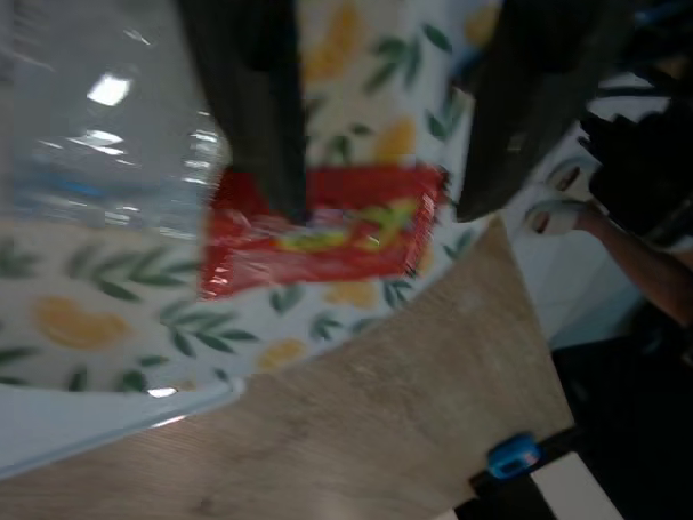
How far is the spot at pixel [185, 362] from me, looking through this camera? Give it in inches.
8.2
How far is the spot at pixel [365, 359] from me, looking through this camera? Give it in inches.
12.1
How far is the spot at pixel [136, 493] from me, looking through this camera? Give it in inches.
12.7
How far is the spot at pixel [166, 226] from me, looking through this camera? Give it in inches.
6.4
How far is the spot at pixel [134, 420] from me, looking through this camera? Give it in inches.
10.3
